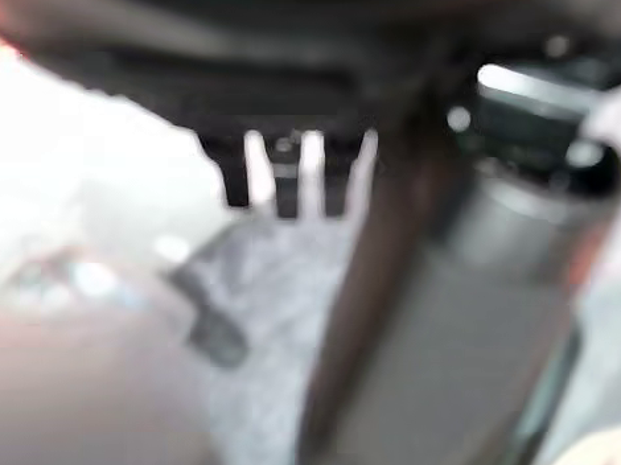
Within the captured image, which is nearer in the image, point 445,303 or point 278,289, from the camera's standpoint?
point 445,303

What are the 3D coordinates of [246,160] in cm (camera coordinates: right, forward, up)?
(-1.9, 12.0, 2.1)

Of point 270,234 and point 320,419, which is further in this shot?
point 270,234

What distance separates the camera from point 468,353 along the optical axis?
6.9cm

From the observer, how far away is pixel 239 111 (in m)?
0.064

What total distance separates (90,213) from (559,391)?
1.826 feet

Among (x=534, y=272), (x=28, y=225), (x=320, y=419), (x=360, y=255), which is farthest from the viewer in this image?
(x=28, y=225)

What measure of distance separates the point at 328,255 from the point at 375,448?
0.501 metres

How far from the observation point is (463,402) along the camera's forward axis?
77 mm

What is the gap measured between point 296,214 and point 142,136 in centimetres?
47.9

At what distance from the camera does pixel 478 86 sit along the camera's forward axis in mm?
62

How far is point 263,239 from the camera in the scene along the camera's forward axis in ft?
1.897

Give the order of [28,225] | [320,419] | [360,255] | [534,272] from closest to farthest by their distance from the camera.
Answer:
1. [534,272]
2. [360,255]
3. [320,419]
4. [28,225]

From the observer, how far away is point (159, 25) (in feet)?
0.157

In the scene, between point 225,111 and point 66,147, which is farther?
point 66,147

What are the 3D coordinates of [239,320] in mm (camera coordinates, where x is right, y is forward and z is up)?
(-100, 561, -126)

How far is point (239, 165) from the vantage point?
0.123 metres

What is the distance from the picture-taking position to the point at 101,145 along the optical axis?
21.65 inches

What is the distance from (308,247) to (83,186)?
0.315 meters

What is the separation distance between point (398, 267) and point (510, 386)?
31mm

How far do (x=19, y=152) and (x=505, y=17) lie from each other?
0.636m

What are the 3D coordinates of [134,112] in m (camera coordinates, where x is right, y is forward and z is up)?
(-0.242, 0.564, 0.163)

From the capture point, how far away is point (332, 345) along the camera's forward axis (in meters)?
0.093
